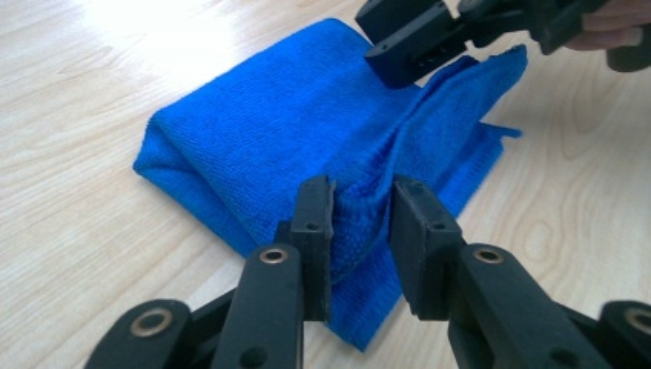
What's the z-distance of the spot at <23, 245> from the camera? 14.3 cm
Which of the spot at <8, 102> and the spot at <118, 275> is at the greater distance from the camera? The spot at <8, 102>
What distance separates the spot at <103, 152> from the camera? 17.4 cm
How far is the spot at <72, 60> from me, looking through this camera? 21.4 cm
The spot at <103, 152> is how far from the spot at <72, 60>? 8.9 cm
